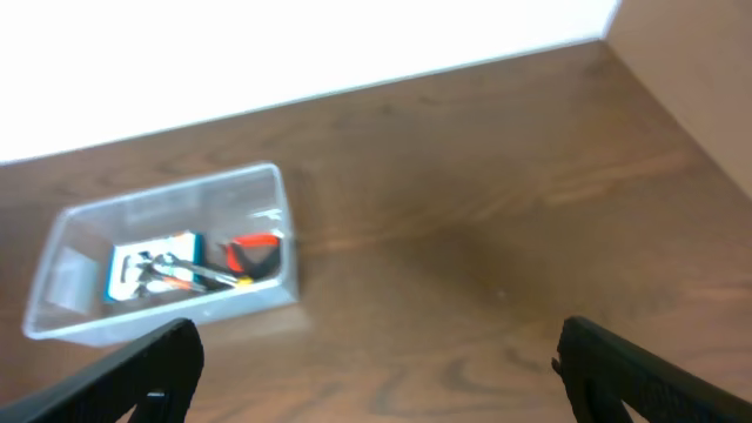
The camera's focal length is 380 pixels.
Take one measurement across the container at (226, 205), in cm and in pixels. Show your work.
True size: about 32.5 cm
Opposite edges: (32, 289), (291, 229)
Size in the image = sqrt((291 - 32)^2 + (289 - 229)^2) = 266 px
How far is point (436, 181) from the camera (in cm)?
60.7
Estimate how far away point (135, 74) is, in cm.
64.0
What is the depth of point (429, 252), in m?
0.54
